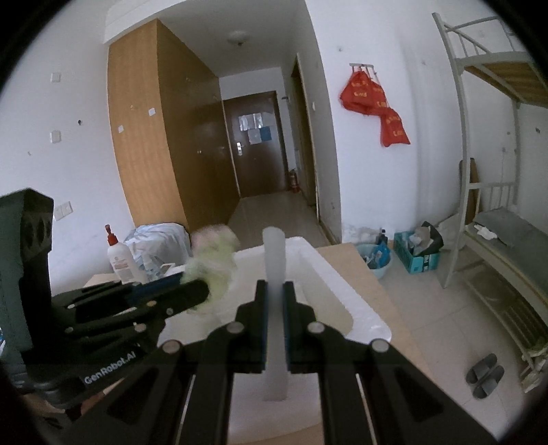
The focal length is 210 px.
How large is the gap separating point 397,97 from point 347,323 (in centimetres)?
173.5

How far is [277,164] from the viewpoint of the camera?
386.1cm

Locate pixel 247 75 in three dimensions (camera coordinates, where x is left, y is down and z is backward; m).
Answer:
(0.516, -2.969, -3.105)

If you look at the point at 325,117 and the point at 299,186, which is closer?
the point at 325,117

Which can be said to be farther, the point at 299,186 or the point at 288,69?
the point at 299,186

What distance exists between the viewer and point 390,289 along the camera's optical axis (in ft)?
4.132

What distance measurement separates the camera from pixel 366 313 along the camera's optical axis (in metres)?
0.135

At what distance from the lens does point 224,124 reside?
337.8 centimetres

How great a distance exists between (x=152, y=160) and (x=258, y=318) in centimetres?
179.0

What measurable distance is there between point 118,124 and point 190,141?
77.9 centimetres

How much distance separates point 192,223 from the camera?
5.835 ft

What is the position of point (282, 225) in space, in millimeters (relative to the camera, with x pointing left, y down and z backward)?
(-101, -94, -2612)

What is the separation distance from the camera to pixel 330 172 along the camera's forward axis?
5.348 feet

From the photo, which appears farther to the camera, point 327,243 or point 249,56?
point 249,56

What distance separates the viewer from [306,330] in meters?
0.077

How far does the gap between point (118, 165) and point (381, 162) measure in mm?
2205

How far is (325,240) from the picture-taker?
6.880 feet

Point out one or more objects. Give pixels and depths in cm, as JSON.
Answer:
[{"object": "foam lid", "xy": [273, 253], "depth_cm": 12.9}]
